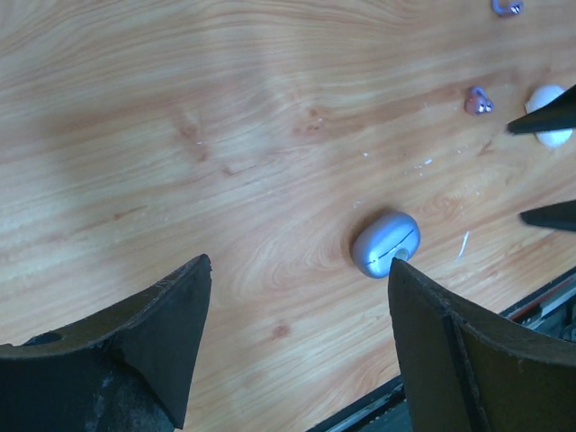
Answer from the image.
how far the surface at (163, 115) from the surface at (323, 28)
[mm] Leave out the unit. Answer: 130
Measure the surface at (534, 254) to the surface at (575, 368), straight line. [mm] Leave out the unit. Answer: 483
From where this photo was taken, how far away is the surface at (575, 368)? [mm] Leave out the unit. Answer: 47
How far is the surface at (103, 297) from where the picture was taken? [mm] Leave out the unit. Answer: 259
Estimate the distance from the camera to the surface at (163, 115). [mm] Leave out the unit. Answer: 248
quick check: the surface at (493, 256) or the surface at (323, 28) closer to cam? Answer: surface at (323, 28)
How far off is the surface at (514, 274) from whoever took this picture? [mm] Leave out the unit. Answer: 446
Please give distance of the surface at (514, 274) from the surface at (493, 256). [mm] Leave out the unit. Answer: 53
